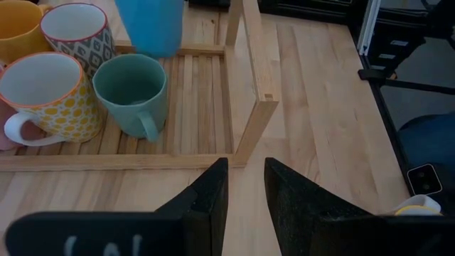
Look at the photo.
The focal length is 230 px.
Which half of the photo would a careless crop have to discard to lose the handle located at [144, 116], left or right?
(A) right
(B) left
(B) left
If the wrist camera rolled 180 degrees about its lens axis, on which side of the grey-patterned white mug located at [73, 24] would the handle appear, right or left?
(A) right
(B) left
(B) left
To crop the grey-patterned white mug located at [73, 24] out of the photo while keeping the handle, which edge should you trim from: bottom or top?
(A) top
(B) bottom
(A) top
